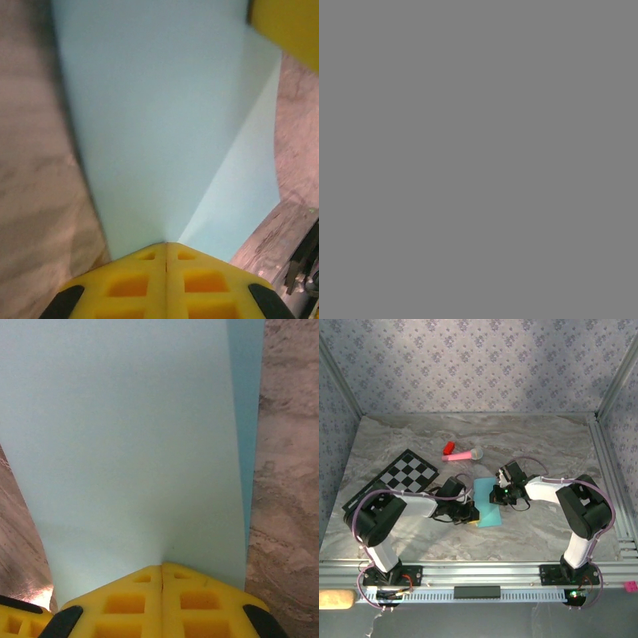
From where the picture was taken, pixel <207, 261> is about 7.4 cm away.
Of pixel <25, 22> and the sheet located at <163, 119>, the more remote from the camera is the sheet located at <163, 119>.
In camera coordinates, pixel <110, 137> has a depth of 6.1 cm.
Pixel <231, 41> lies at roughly 8.2 cm from the camera.
